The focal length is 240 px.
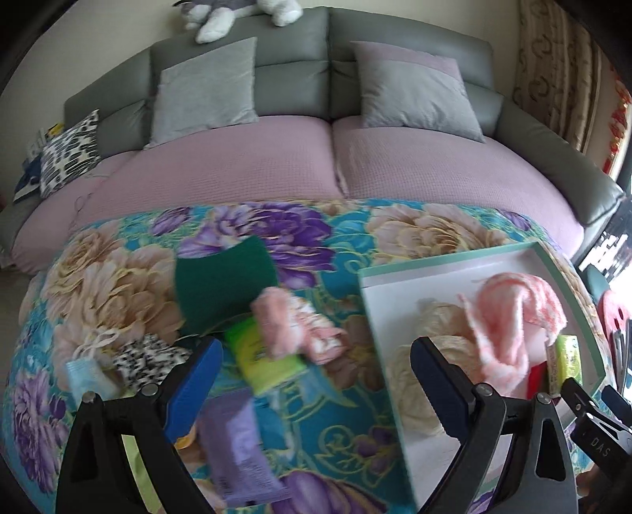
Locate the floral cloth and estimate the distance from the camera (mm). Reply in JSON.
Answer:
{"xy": [119, 277], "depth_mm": 254}

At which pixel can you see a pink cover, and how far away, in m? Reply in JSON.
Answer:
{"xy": [237, 166], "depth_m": 0.419}

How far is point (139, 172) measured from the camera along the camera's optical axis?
0.468 m

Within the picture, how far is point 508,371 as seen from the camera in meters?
0.128

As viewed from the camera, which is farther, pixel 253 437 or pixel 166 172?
pixel 166 172

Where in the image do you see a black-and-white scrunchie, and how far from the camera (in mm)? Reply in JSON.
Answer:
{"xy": [146, 358], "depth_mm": 147}

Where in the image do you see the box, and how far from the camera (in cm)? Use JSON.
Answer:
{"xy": [421, 290], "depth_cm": 23.5}

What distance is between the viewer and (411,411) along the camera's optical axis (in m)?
0.149

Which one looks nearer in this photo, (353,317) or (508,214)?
(353,317)

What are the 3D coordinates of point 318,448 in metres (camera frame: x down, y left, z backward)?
(0.135, -0.003, -0.152)

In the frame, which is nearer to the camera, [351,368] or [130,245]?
[351,368]

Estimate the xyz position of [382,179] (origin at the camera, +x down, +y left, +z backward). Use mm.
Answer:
(-167, -121, -405)

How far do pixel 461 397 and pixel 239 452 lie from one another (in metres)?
0.148

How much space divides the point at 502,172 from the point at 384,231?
43.5 centimetres

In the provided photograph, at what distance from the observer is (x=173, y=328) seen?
214 mm

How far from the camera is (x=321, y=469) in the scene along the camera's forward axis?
5.54 inches

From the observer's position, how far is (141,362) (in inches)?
5.65

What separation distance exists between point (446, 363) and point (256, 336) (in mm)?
147

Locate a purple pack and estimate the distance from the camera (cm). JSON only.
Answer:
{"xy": [237, 439], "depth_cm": 13.6}

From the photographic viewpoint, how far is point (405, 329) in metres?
0.211

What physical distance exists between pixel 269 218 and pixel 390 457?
0.303 metres

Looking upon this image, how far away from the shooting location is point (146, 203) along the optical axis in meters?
0.376

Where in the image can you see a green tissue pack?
[269,362]
